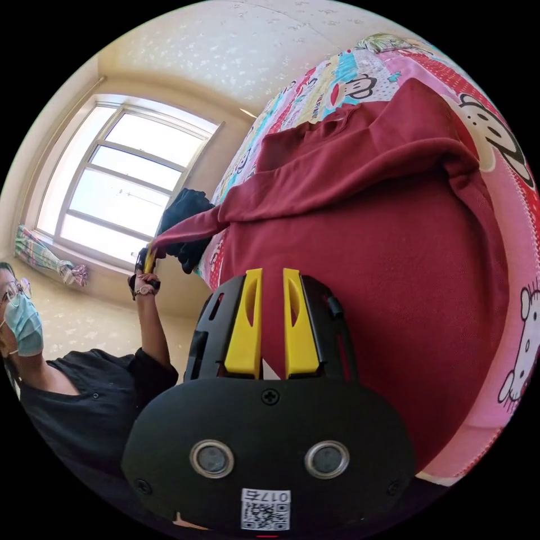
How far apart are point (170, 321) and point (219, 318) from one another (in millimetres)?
1882

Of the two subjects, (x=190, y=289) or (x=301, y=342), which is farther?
(x=190, y=289)

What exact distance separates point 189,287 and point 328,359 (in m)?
1.914

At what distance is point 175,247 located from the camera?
71.9 centimetres

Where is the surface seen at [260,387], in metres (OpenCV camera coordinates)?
(-0.003, 0.039, 0.046)

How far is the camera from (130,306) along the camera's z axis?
4.158 ft

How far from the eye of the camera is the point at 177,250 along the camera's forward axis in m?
0.731

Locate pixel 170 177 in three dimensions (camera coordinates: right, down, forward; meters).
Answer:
(-1.136, -1.110, 1.378)

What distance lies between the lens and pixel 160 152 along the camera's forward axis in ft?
3.976

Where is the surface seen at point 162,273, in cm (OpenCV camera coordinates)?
(-117.6, -2.1, 149.9)

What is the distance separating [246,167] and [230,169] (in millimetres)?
402

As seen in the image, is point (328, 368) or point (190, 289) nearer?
point (328, 368)

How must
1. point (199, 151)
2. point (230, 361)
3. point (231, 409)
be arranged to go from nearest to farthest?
1. point (231, 409)
2. point (230, 361)
3. point (199, 151)

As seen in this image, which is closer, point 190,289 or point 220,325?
point 220,325

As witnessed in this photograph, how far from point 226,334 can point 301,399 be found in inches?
1.77

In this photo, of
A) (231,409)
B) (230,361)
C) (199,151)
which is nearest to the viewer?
(231,409)

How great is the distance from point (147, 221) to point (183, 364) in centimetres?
151.5

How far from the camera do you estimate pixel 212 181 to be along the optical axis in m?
1.464

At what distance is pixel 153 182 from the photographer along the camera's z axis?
1.296 metres

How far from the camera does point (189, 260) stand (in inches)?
30.94

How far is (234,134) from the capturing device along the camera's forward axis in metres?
1.357

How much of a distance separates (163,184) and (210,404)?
81.49 inches

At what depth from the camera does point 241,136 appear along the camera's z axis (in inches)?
54.67
